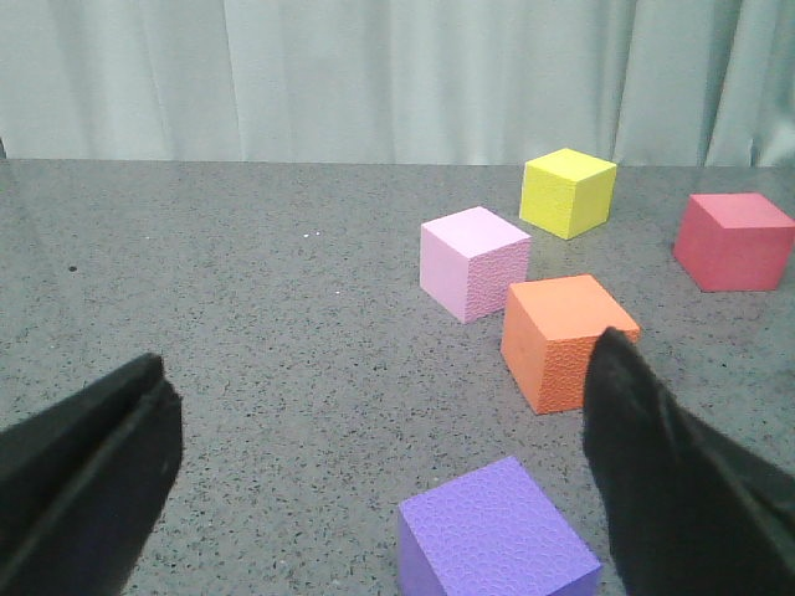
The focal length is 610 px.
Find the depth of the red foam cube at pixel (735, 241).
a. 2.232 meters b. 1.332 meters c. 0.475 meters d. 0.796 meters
c
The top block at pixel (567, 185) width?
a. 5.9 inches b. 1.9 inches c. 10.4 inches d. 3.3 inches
d
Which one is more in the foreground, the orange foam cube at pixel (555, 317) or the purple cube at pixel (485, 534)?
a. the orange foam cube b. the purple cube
b
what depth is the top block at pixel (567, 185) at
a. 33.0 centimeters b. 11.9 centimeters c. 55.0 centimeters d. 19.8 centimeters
c
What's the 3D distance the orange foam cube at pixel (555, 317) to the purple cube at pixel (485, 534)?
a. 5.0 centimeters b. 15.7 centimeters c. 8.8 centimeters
b
